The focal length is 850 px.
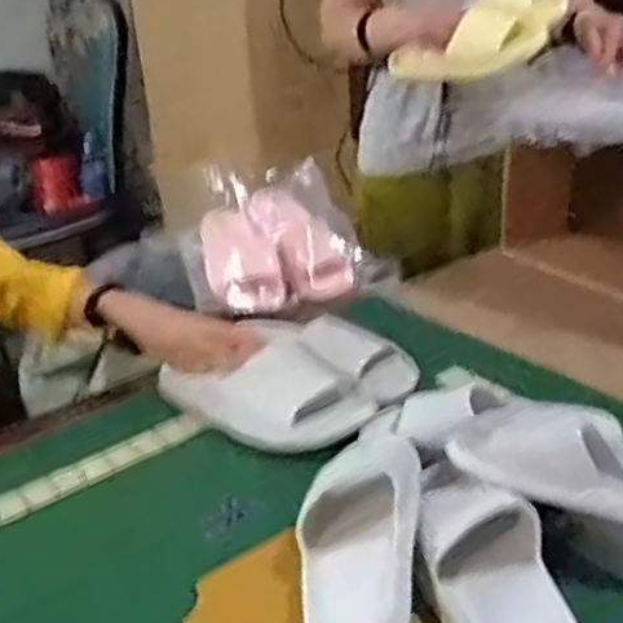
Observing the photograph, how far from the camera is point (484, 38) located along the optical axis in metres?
1.254

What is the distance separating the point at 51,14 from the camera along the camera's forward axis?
2.514 meters

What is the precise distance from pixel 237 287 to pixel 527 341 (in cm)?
39.5

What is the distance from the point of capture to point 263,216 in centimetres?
131.3

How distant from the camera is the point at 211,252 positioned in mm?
1235

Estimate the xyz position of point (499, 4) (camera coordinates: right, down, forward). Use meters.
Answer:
(0.272, -0.443, 1.232)

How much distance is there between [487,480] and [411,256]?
80.3 centimetres

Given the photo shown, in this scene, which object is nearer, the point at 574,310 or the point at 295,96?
the point at 574,310

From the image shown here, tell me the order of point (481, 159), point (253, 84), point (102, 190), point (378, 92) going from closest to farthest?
point (481, 159), point (378, 92), point (253, 84), point (102, 190)

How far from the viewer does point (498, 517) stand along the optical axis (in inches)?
27.13

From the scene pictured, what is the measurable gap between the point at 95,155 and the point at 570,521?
2.049 m

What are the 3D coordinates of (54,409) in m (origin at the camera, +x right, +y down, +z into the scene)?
(-0.361, 0.137, 1.209)

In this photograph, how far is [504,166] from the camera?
129.4 centimetres

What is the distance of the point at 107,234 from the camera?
2531mm

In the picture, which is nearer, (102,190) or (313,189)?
(313,189)

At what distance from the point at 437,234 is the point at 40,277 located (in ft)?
2.236

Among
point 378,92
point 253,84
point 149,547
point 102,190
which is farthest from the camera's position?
point 102,190

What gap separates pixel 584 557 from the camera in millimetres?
684

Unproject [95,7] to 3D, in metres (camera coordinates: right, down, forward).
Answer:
(-0.587, -0.826, 2.339)

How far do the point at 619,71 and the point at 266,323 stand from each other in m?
0.645

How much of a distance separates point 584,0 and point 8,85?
179.8 cm

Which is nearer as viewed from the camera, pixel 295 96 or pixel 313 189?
pixel 313 189

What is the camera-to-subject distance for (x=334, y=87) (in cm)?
212.3
